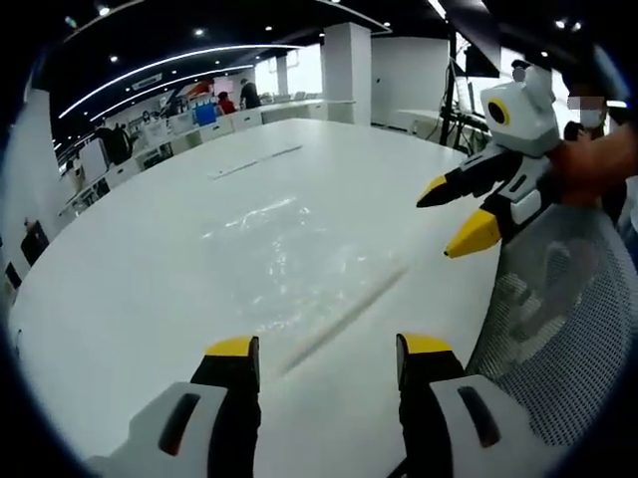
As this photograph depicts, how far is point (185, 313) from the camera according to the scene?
0.19 metres

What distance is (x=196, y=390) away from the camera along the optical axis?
0.168ft

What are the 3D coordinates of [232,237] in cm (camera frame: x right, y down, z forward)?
(-13.2, -0.4, 28.5)

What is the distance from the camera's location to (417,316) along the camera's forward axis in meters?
0.18

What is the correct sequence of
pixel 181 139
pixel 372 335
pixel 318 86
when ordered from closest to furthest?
pixel 372 335, pixel 181 139, pixel 318 86

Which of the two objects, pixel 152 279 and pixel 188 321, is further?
pixel 152 279

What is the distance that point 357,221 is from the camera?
0.30 metres

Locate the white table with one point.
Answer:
[130, 279]

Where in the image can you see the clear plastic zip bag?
(299, 264)

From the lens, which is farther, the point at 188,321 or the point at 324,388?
the point at 188,321

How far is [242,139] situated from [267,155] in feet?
1.14

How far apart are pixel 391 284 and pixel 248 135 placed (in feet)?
3.06

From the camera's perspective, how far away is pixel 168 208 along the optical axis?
372mm

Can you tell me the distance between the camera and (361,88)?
125.53 inches

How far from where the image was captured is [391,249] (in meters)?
0.26

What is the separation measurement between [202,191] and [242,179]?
0.10 m

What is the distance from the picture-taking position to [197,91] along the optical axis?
4.07 m

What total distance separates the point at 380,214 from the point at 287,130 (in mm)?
753

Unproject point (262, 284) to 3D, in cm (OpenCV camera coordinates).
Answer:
(-6.8, 4.8, 22.1)
